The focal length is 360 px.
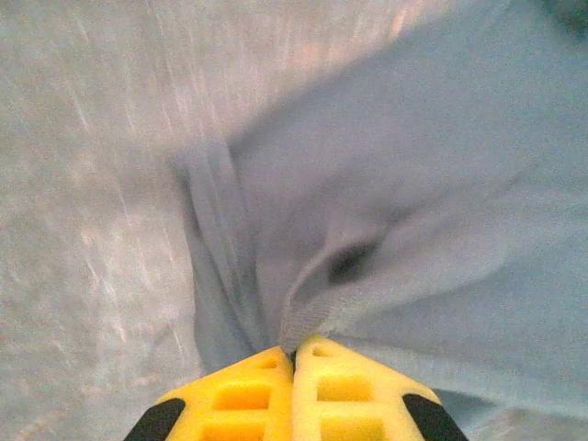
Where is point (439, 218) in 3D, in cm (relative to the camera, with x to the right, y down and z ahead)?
(9.6, -0.2, 23.0)

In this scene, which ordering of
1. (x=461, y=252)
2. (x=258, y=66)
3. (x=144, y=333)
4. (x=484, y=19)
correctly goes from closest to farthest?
(x=144, y=333) < (x=461, y=252) < (x=258, y=66) < (x=484, y=19)

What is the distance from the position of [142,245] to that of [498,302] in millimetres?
218

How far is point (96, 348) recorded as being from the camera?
193 millimetres

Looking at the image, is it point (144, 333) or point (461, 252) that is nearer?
point (144, 333)

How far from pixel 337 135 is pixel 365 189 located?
0.041 metres

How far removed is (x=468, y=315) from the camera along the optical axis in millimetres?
218

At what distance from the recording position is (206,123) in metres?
0.232

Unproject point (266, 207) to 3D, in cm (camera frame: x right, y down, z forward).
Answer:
(-1.4, -0.9, 22.2)

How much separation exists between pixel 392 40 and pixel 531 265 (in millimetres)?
183

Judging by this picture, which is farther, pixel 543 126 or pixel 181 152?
pixel 543 126

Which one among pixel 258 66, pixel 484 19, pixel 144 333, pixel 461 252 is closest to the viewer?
pixel 144 333

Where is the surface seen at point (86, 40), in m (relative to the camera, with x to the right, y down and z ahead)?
(-0.134, -0.120, 0.237)

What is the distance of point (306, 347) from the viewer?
0.082 meters

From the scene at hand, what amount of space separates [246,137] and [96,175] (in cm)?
9.4

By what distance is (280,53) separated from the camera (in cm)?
25.0

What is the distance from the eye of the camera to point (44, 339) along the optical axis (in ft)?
0.628

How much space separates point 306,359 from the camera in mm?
77

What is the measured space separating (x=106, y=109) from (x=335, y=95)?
15.0 cm

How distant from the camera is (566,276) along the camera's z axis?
0.770 feet

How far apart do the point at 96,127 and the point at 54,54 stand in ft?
0.196

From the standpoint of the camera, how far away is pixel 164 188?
218 millimetres

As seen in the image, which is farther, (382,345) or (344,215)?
(344,215)
